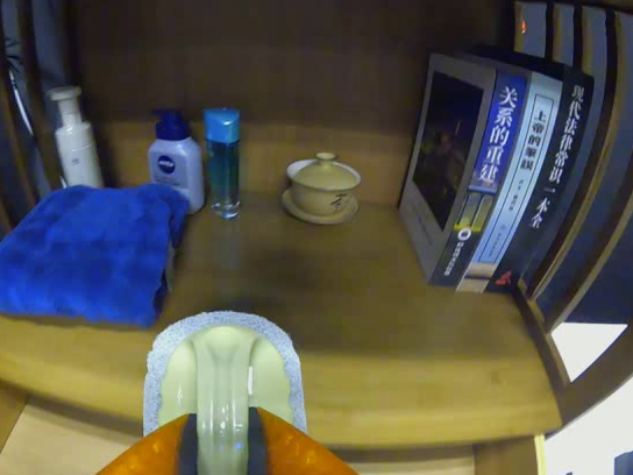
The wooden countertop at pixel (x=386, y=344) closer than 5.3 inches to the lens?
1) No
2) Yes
1
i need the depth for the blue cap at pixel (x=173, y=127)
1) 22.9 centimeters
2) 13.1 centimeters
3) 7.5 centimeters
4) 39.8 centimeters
4
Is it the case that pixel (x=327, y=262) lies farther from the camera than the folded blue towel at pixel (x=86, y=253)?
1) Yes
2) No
1
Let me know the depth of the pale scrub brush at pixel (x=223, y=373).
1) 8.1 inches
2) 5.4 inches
2
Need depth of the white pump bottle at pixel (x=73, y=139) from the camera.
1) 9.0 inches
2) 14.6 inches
2
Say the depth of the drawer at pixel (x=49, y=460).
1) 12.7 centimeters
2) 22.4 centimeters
2
